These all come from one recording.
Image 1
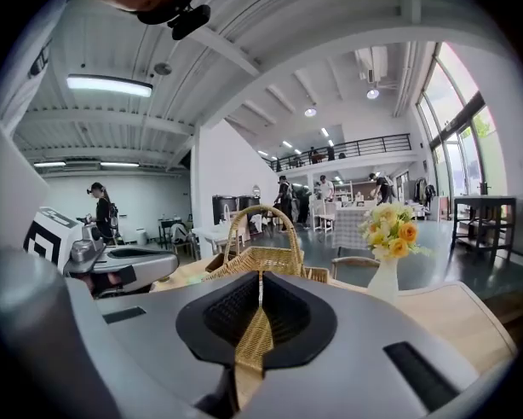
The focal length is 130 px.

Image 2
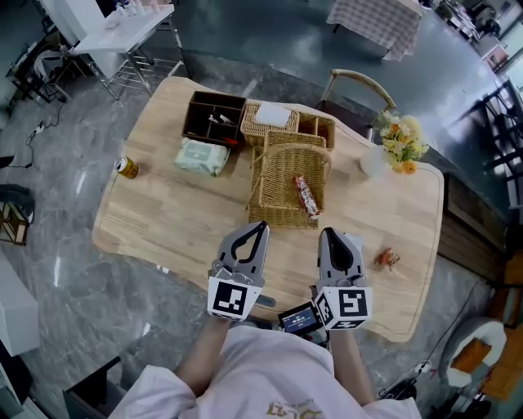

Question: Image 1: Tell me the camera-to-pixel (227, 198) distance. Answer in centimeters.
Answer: ~267 centimetres

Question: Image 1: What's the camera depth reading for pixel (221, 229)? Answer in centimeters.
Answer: ~178 centimetres

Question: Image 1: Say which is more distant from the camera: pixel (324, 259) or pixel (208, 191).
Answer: pixel (208, 191)

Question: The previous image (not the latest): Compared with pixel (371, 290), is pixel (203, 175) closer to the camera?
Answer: nope

